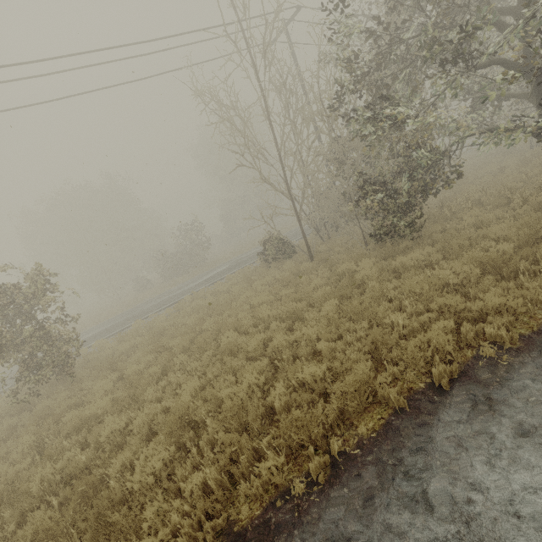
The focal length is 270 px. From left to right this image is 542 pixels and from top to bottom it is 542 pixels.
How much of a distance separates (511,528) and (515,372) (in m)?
2.15

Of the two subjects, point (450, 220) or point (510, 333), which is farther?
point (450, 220)

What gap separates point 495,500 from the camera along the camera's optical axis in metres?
2.85

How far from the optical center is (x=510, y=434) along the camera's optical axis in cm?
336

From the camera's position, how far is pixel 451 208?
36.1 feet

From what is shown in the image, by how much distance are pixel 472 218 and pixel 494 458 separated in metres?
8.17

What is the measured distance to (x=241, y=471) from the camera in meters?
4.00

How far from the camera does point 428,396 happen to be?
420 cm

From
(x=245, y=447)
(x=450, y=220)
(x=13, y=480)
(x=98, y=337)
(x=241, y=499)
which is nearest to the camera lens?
(x=241, y=499)

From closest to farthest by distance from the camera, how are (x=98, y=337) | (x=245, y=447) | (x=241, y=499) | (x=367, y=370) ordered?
(x=241, y=499)
(x=245, y=447)
(x=367, y=370)
(x=98, y=337)

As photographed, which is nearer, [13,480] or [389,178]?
[13,480]

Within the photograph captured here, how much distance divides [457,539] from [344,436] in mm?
1611

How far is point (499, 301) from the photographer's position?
485 centimetres

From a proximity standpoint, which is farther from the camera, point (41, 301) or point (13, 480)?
point (41, 301)

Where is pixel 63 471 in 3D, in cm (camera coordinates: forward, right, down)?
(559, -427, 413)

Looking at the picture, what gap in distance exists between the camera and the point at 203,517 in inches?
139

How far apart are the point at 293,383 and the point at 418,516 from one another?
2.57 m

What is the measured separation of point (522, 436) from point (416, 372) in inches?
57.4

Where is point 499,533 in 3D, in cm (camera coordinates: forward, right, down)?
(263, 222, 256)

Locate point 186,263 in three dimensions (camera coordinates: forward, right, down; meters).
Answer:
(29.81, -9.27, -0.79)

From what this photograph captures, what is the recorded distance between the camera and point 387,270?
9008 millimetres

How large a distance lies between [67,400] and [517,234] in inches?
527

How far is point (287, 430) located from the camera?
4.04 meters
